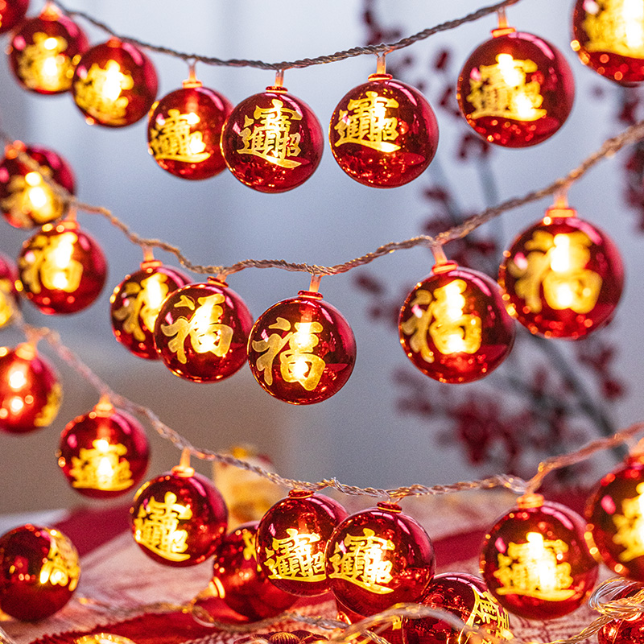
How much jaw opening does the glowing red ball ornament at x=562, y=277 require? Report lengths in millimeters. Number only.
41
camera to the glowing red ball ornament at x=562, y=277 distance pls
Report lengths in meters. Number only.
0.443
